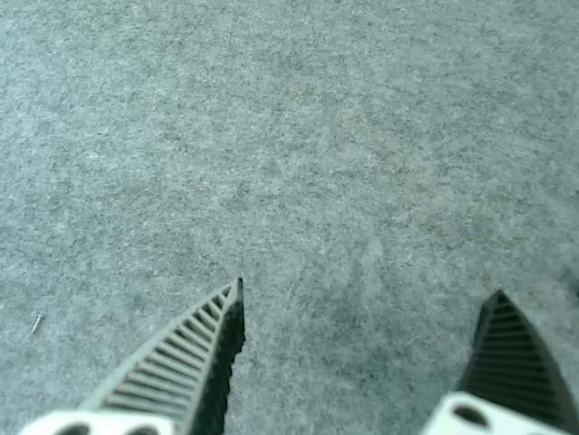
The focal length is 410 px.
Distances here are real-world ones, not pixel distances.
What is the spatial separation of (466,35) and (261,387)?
24.6 cm

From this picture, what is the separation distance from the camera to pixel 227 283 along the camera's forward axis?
0.207m

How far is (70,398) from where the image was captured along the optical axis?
18.9 centimetres

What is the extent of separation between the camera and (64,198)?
23.0 cm

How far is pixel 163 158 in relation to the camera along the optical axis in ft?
0.783

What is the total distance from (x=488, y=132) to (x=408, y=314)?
118 millimetres

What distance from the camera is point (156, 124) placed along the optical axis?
0.248 metres

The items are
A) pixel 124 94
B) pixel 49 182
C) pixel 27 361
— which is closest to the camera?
pixel 27 361

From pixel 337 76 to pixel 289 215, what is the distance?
0.327ft

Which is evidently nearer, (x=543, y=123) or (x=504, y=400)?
(x=504, y=400)

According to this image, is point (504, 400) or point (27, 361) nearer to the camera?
point (504, 400)

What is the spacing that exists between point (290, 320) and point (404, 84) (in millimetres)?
159

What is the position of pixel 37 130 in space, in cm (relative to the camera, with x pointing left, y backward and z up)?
(15.3, -25.0, 5.3)

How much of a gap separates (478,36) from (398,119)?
0.280 feet

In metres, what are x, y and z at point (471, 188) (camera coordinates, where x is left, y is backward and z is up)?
(-0.100, -0.222, 0.016)

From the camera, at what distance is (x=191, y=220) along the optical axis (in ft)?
0.727

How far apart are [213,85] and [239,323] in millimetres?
189

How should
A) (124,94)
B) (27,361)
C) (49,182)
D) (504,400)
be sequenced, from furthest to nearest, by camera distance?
1. (124,94)
2. (49,182)
3. (27,361)
4. (504,400)

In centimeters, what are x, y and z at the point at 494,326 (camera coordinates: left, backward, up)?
(-4.9, -9.7, -2.6)

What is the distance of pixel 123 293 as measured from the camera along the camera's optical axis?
0.208 m

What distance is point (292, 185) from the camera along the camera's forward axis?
0.747ft

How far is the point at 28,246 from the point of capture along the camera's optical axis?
0.722ft
